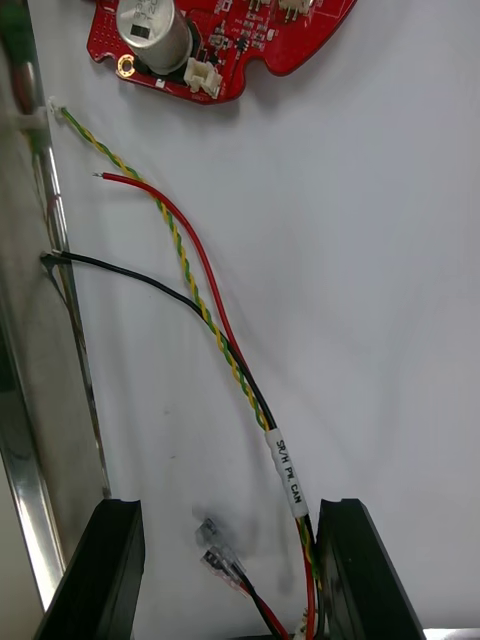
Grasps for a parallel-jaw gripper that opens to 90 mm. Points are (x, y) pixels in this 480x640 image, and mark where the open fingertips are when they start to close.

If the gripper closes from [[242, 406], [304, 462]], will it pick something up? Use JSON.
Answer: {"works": false, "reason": "finger_hits_object"}

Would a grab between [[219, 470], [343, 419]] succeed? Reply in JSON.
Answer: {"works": true}

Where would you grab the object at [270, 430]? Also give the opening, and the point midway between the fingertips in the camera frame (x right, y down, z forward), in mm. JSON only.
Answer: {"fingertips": [[236, 451], [312, 417]], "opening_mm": 28, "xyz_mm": [14, 38, 132]}

